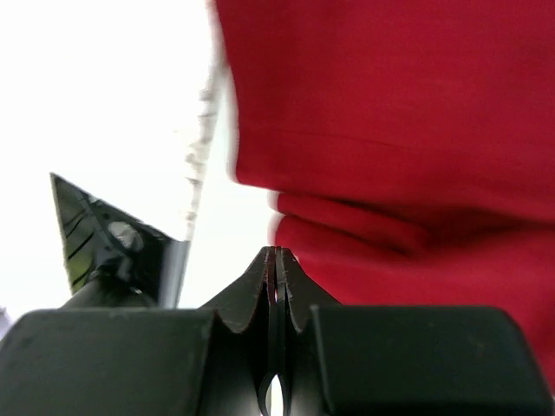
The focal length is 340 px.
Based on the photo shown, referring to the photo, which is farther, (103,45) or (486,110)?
(103,45)

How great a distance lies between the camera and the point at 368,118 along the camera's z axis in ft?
0.478

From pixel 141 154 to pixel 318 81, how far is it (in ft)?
0.408

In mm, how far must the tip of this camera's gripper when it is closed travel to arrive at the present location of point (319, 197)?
45

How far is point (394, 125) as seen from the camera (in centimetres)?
14.2

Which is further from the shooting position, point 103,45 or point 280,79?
point 103,45

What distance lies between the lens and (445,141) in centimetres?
13.6

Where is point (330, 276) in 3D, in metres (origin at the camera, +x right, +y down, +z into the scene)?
(0.030, 0.038, 0.184)

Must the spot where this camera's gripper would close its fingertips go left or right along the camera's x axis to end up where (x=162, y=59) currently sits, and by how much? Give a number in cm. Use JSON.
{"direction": "left", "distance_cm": 5.6}

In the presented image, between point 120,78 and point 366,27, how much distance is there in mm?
134

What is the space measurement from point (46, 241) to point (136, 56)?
0.236 metres

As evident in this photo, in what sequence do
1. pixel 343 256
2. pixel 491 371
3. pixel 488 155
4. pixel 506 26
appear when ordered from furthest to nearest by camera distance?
pixel 343 256 → pixel 488 155 → pixel 506 26 → pixel 491 371

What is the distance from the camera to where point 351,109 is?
0.482ft

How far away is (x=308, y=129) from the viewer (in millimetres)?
160

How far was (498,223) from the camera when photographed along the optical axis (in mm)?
146

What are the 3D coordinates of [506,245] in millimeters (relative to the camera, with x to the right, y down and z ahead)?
(98, 17, 143)

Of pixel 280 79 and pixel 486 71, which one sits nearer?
pixel 486 71

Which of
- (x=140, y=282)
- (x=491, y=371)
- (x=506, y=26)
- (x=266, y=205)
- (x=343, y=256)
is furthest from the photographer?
(x=140, y=282)

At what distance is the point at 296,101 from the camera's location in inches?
6.14

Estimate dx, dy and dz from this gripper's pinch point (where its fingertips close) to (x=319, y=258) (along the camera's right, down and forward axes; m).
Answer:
(0.024, 0.007, 0.032)

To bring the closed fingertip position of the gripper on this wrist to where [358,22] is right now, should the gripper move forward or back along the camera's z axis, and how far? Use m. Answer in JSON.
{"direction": "back", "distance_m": 0.021}

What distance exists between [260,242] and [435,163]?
0.115 m

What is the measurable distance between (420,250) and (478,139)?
0.057 meters

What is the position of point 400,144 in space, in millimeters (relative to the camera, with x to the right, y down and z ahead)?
(53, -26, 145)

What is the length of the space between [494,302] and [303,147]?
11.3 centimetres

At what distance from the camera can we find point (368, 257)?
0.563 ft

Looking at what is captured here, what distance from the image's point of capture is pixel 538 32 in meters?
0.109
